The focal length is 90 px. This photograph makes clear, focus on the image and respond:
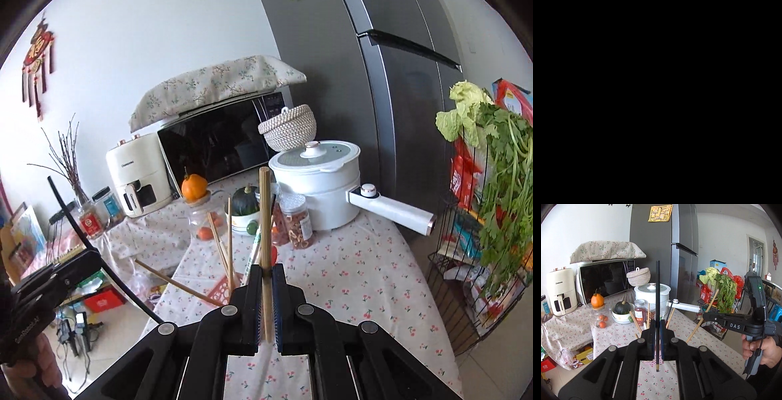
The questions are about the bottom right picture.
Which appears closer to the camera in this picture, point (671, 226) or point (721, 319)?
point (721, 319)

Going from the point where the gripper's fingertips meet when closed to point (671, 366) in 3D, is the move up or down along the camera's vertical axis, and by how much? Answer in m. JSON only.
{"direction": "down", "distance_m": 0.228}

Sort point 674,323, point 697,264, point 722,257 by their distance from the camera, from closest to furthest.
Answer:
point 674,323, point 697,264, point 722,257

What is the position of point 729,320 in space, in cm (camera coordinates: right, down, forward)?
(12.5, 3.8, 12.2)

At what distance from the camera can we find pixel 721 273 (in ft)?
1.45

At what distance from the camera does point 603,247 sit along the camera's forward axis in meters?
0.45

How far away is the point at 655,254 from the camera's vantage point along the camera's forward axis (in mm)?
775

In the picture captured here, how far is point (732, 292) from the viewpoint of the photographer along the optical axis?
0.36 metres

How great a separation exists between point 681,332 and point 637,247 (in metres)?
0.68

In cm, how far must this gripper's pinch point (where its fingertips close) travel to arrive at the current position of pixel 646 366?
28.0

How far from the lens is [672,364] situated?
296 mm

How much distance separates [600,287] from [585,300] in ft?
0.45

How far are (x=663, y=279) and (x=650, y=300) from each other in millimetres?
364

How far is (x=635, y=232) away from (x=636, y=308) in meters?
0.85

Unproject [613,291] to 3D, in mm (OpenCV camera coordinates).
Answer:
(-332, -54, 636)

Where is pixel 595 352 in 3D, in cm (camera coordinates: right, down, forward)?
(-28.7, 24.6, 30.2)

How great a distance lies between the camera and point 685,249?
0.79 metres

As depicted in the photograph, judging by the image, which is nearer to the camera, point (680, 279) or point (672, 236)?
point (672, 236)

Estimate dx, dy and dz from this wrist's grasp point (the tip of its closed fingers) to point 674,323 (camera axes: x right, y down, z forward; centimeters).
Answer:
(10.7, 11.7, 41.5)

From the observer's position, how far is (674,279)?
75.5cm

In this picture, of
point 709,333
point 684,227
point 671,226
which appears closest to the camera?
point 709,333

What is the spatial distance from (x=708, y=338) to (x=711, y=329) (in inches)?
8.95

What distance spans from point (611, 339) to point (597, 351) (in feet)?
0.34

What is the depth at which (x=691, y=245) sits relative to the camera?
87.1cm

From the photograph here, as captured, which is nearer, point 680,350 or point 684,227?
point 680,350

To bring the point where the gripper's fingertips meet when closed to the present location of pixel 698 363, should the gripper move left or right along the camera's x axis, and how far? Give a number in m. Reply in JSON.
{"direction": "right", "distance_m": 0.032}

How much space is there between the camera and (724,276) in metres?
0.39
